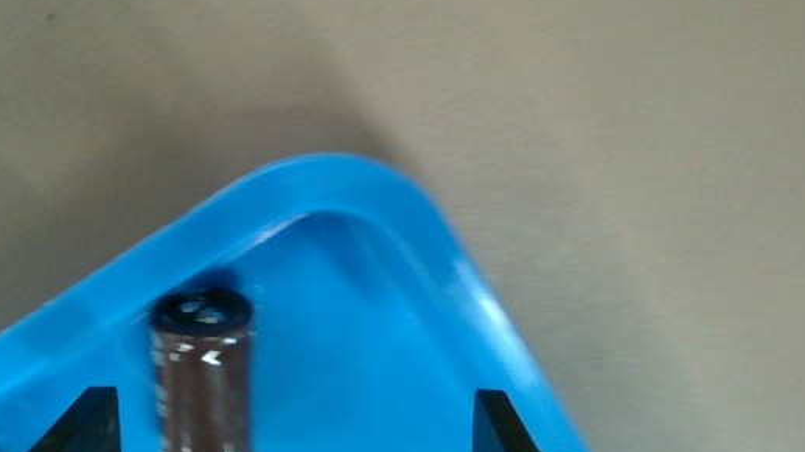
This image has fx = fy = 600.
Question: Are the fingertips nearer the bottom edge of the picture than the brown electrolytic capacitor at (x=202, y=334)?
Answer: Yes

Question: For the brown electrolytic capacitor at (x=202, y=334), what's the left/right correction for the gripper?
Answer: Left by 26 mm

